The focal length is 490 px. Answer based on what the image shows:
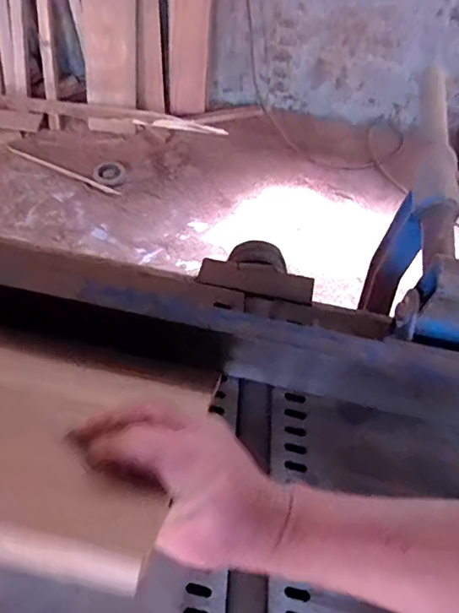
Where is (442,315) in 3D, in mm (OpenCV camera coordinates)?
(217, 9, 496)

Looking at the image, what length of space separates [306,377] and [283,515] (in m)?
0.25

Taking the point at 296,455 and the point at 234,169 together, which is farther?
the point at 234,169

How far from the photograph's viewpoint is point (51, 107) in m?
1.78

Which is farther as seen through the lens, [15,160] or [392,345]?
[15,160]

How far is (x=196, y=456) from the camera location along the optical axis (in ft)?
0.95

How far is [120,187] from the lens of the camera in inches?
66.34

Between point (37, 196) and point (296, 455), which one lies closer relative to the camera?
point (296, 455)

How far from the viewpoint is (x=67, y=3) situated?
1.71 m

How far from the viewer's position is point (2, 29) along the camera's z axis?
168.1 centimetres

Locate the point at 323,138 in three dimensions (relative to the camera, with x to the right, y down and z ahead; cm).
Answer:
(37.1, -66.1, 192.2)

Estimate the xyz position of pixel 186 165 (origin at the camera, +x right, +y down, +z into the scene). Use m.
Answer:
(-0.155, -0.512, 1.774)

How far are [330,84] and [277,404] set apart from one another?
1.67m

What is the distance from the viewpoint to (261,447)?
0.54m

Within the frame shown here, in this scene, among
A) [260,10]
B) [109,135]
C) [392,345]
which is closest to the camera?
[392,345]

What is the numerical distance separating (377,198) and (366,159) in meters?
0.21

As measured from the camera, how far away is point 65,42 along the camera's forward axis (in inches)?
73.60

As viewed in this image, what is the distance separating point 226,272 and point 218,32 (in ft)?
4.65

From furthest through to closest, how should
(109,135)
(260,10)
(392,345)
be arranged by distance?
1. (109,135)
2. (260,10)
3. (392,345)

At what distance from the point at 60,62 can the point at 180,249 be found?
976 mm

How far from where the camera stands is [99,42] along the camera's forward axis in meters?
1.68

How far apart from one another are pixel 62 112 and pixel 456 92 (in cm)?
143.2

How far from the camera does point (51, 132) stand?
180.1 cm
